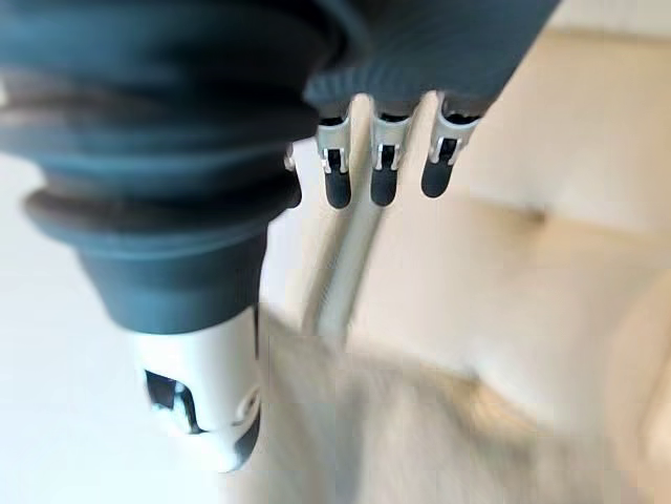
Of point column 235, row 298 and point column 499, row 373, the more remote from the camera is point column 499, row 373.
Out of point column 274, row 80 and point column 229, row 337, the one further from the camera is point column 229, row 337.
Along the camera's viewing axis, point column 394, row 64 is 0.073 m out.
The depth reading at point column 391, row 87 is 0.082 m.
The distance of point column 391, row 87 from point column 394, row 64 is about 0.009 m.
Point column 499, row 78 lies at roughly 0.085 m from the camera.
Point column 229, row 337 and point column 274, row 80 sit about 0.055 m from each other.
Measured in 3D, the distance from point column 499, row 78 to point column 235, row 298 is 0.086 m.
